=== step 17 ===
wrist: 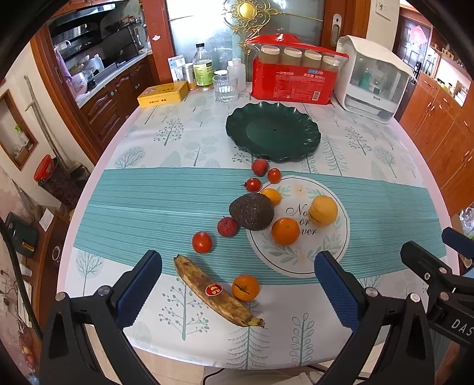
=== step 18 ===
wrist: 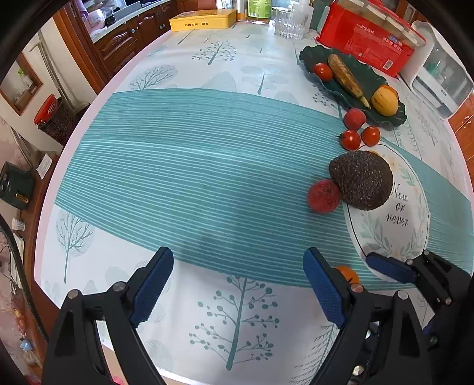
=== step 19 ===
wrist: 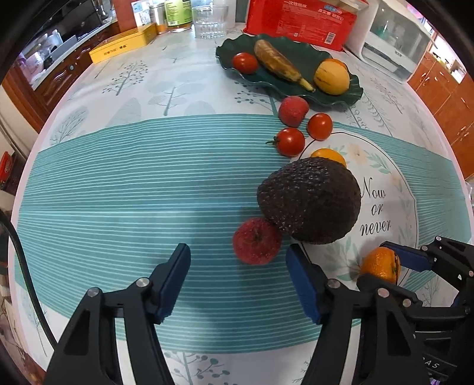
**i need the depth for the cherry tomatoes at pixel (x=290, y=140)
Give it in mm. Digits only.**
150

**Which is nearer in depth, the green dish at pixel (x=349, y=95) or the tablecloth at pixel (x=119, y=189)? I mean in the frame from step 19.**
tablecloth

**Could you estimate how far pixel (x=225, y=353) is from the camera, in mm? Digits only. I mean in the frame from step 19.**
104

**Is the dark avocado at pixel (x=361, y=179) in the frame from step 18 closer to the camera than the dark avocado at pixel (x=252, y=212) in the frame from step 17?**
Yes

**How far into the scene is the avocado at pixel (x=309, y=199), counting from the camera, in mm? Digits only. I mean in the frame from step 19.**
98

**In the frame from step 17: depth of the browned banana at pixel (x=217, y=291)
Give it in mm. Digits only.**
229

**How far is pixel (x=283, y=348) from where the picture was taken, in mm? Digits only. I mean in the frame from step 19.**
107

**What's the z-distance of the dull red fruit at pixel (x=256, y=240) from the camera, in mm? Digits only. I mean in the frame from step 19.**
112

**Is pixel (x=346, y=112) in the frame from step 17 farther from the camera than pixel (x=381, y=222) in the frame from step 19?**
Yes

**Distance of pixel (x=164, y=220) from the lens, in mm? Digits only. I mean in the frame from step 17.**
324

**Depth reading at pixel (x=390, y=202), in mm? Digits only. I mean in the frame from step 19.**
157

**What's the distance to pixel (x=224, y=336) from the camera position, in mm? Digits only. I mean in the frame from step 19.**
110

